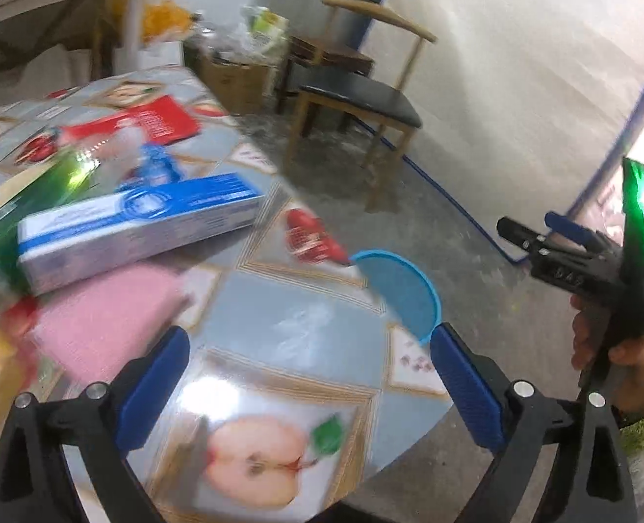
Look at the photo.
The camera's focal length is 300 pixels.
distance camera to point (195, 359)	19.0 cm
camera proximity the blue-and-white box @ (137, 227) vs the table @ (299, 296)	the blue-and-white box
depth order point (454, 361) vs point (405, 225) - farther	point (405, 225)
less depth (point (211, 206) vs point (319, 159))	point (211, 206)
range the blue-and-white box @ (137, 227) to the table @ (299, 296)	13.6 cm
